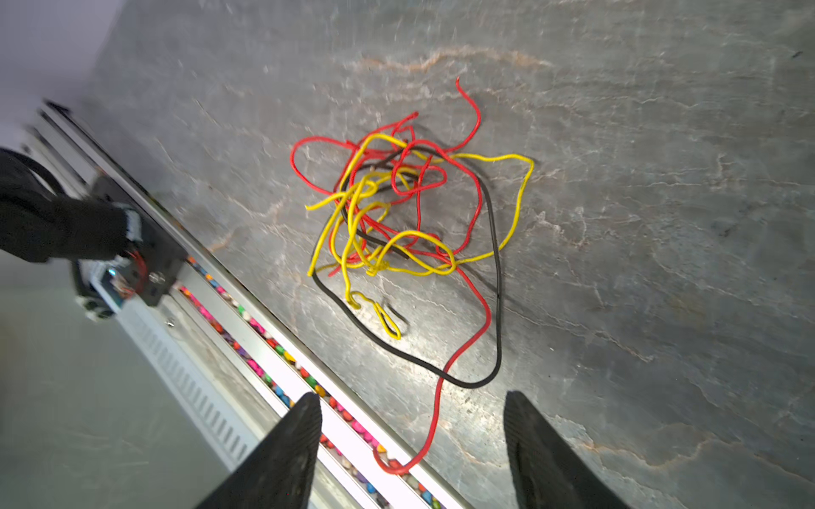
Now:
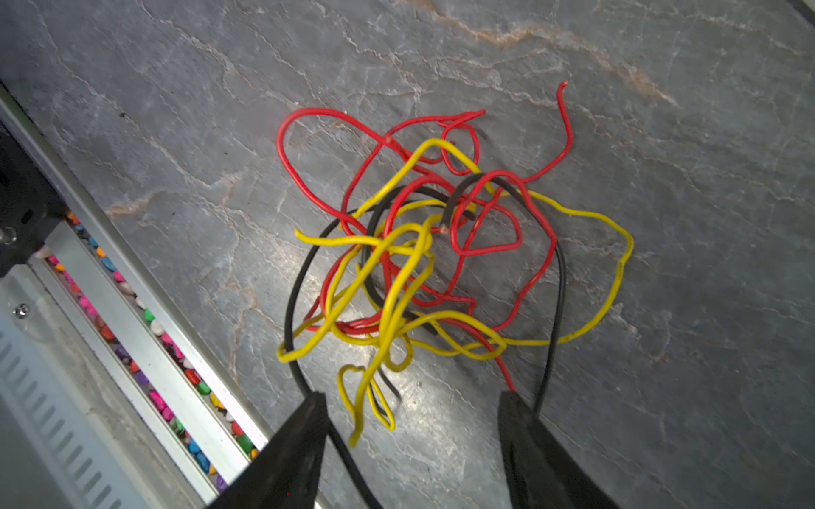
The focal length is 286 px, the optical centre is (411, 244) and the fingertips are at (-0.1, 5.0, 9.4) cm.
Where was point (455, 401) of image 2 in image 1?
[441, 313]
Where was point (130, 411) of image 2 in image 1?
[237, 373]
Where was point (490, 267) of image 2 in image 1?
[446, 213]
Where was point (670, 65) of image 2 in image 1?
[540, 41]
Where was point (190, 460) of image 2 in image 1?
[278, 400]
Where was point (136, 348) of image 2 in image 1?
[236, 333]
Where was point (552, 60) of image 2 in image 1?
[460, 66]
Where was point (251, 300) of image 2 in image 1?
[299, 280]
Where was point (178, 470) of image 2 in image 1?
[271, 407]
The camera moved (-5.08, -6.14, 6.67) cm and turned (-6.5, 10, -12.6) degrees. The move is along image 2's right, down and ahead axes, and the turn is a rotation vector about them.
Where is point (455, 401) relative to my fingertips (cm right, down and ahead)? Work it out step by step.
In image 1: (441, 313)
Lens distortion: small
Corrected for the turn = (441, 313) rotated by (6.5, -10, 12.6) degrees = (379, 279)
Parallax in y = 279 − 401 = -122 px
Pixels from centre = 279 − 244 = 35 px
Depth = (focal length × move down − pixels from centre × move ahead) ÷ parallax = (286 × (-6.14) − 35 × 6.67) ÷ (-122) = (-1756.04 − 233.45) ÷ (-122) = -1989.49 ÷ (-122) = 16.3 cm
Right of the camera ≈ 2.5 cm
Down from the camera ≈ 8.4 cm
From the fingertips = (right, down, depth) − fingertips = (2.5, 8.4, 16.3) − (-0.1, 5.0, 9.4) = (2.6, 3.4, 6.9) cm
Between the fingers? no
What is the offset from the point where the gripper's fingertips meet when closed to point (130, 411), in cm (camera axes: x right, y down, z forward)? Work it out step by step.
In image 1: (237, 373)
Lens distortion: small
Corrected for the turn = (237, 373) rotated by (6.5, -10, 12.6) degrees = (145, 301)
Parallax in y = 301 − 411 = -110 px
Pixels from centre = 301 − 244 = 57 px
Depth = (focal length × move down − pixels from centre × move ahead) ÷ parallax = (286 × (-6.14) − 57 × 6.67) ÷ (-110) = (-1756.04 − 380.19) ÷ (-110) = -2136.23 ÷ (-110) = 19.4 cm
Right of the camera ≈ -19.2 cm
Down from the camera ≈ 10.6 cm
From the fingertips = (right, down, depth) − fingertips = (-19.2, 10.6, 19.4) − (-0.1, 5.0, 9.4) = (-19.1, 5.6, 10.0) cm
Between the fingers? no
